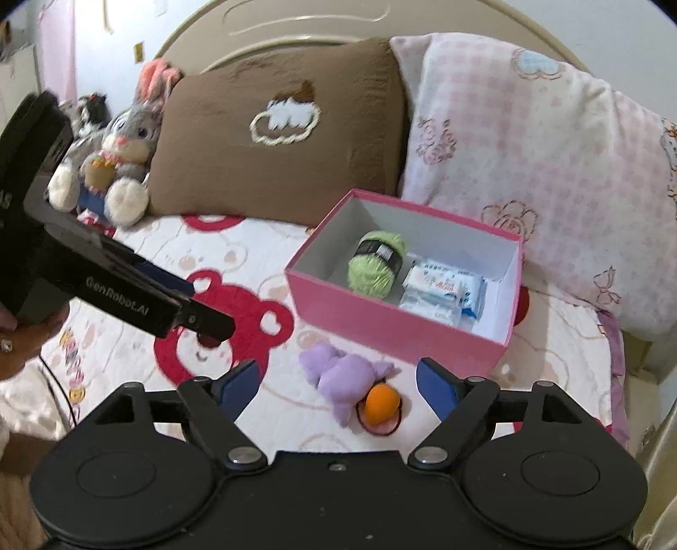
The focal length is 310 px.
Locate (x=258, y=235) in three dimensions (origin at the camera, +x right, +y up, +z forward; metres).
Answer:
(-0.154, 0.114, 0.602)

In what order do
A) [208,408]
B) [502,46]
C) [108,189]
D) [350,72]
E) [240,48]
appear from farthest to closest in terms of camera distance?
[108,189] → [240,48] → [350,72] → [502,46] → [208,408]

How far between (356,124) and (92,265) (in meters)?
0.446

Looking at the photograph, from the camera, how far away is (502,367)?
0.387 m

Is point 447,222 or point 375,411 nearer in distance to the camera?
point 375,411

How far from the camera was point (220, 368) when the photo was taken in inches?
16.57

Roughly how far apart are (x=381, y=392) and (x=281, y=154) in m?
0.426

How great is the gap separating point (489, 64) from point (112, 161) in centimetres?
83.8

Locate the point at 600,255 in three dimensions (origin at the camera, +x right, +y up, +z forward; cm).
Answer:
(41.8, 6.0, 36.9)

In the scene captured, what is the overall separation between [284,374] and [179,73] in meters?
0.830

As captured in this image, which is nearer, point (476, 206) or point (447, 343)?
point (447, 343)

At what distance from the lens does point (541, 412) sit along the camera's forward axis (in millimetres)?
65

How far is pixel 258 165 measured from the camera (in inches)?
21.47

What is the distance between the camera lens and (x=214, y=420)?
0.223ft

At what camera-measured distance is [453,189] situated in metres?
0.450

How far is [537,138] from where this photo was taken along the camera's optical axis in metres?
0.339

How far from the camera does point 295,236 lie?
589mm

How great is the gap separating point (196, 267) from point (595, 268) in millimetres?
710

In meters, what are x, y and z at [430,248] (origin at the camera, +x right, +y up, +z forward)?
(0.156, 0.074, 0.504)

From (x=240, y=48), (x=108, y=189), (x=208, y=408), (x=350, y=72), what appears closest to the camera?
(x=208, y=408)

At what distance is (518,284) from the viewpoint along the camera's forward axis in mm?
349

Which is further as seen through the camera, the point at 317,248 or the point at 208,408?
the point at 317,248

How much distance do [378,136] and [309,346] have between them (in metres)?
0.341
